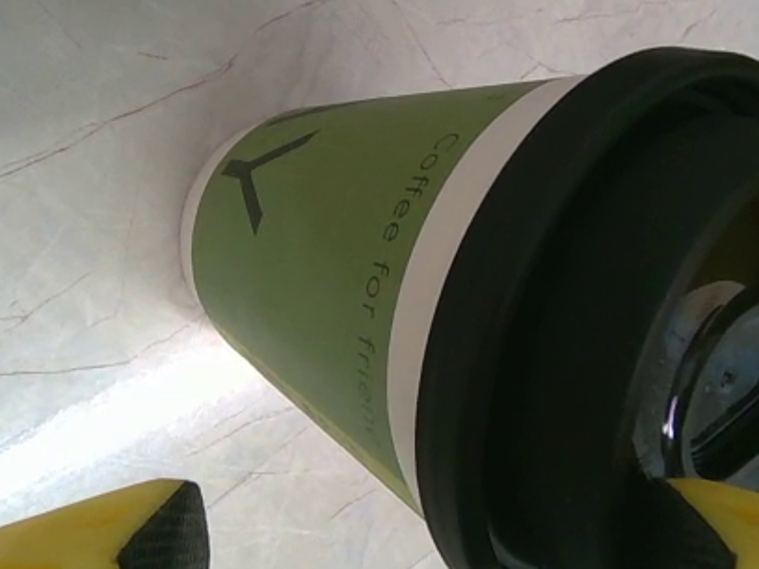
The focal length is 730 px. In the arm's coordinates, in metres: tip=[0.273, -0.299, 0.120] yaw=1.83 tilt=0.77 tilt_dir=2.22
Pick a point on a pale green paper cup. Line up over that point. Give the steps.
Pale green paper cup: at (335, 276)
Spot straight below the gripper: (423, 516)
Error right in the image ~ 0.004 m
Error up in the image ~ 0.027 m
Image right, in the arm's axes = (cos(yaw), sin(yaw)) = (cos(1.83), sin(1.83)) = (-0.256, 0.967)
Image up, in the arm's axes = (-sin(yaw), cos(yaw)) = (-0.967, -0.256)
Move = error right * image right + error up * image up = 0.004 * (-0.256, 0.967) + 0.027 * (-0.967, -0.256) = (-0.027, -0.003) m
New position = tip + move = (0.273, -0.299) + (-0.027, -0.003) = (0.246, -0.302) m
Distance to move = sqrt((-0.027)**2 + (-0.003)**2) = 0.027 m
Lined up already (within 0.02 m)? 0.027 >= 0.02, so no
